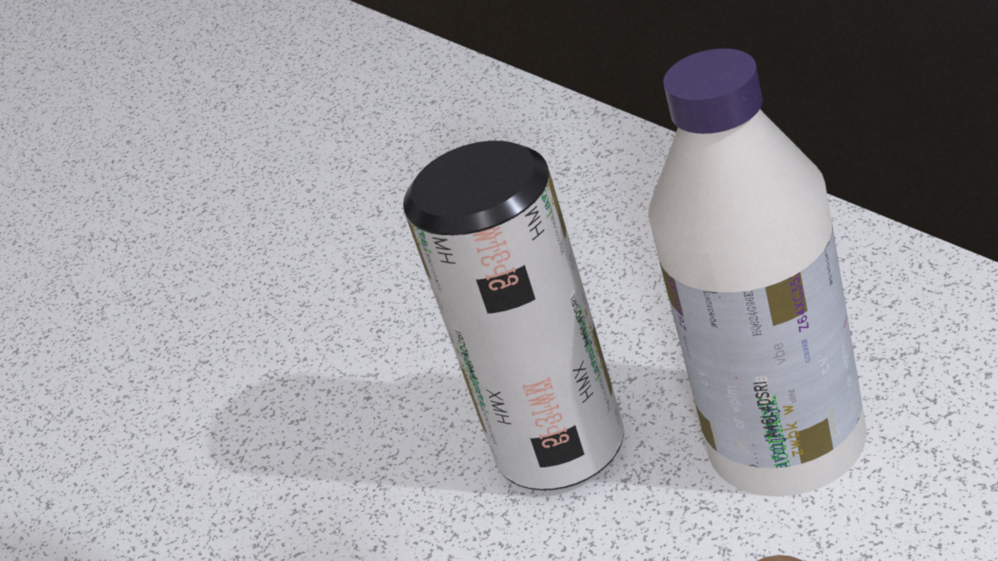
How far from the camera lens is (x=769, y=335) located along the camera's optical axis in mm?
544

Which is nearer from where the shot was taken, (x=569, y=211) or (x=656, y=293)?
(x=656, y=293)

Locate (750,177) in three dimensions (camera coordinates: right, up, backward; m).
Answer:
(0.081, 0.033, -0.519)

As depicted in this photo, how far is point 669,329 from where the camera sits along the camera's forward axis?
68.2cm

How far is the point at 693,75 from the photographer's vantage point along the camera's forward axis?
20.42 inches

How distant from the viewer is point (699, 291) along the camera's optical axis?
0.54m

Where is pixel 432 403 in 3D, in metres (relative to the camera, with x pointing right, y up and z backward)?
(-0.028, -0.052, -0.684)

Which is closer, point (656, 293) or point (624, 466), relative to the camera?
point (624, 466)

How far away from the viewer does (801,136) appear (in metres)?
0.90

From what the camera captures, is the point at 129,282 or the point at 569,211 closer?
the point at 569,211

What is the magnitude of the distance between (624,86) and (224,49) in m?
0.25

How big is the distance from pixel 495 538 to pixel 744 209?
0.564 feet

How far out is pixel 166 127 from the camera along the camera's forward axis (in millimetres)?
942

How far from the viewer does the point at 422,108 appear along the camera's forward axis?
2.893 ft

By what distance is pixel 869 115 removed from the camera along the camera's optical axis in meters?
0.84

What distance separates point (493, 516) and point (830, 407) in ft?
0.45

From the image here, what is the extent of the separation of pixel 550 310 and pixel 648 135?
25.2 centimetres
